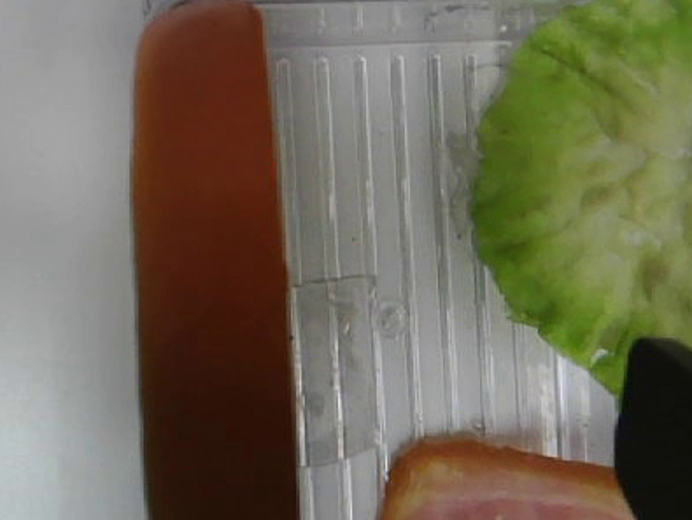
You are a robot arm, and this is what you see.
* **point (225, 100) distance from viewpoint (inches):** 4.1
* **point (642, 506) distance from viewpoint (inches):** 4.8
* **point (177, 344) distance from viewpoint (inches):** 3.9
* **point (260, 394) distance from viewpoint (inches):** 4.0
